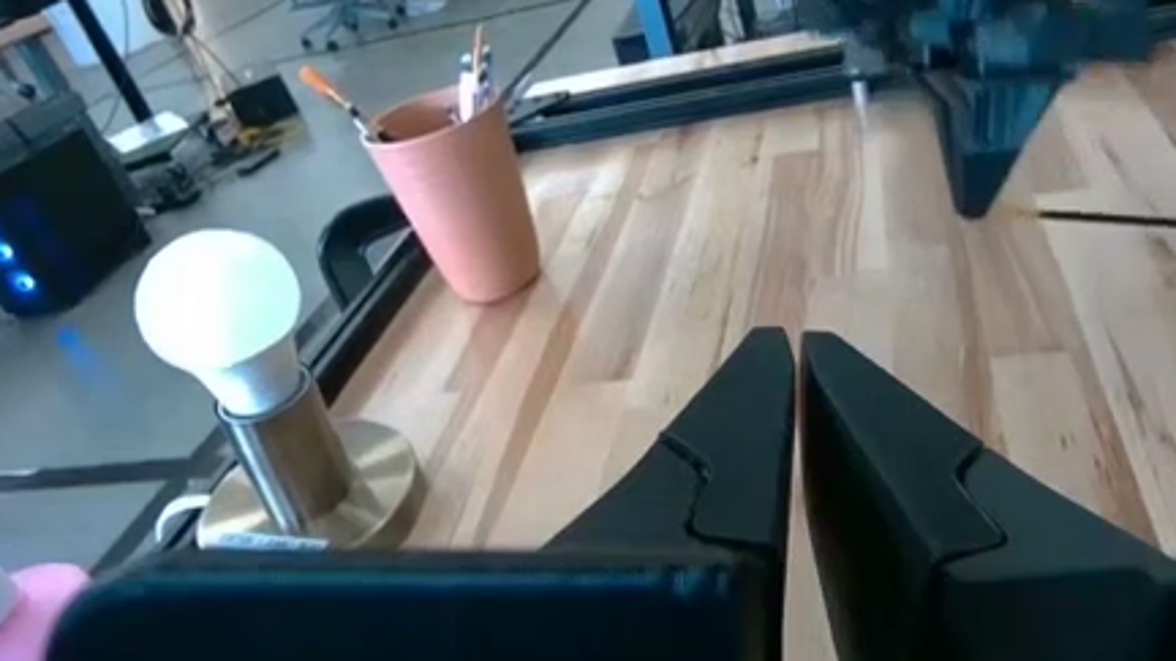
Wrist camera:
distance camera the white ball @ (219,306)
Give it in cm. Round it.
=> 34 cm.
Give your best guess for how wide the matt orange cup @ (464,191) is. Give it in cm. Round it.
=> 7 cm.
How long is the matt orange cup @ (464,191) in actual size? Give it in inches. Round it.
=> 5 in.
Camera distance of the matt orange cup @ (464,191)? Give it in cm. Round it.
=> 52 cm.
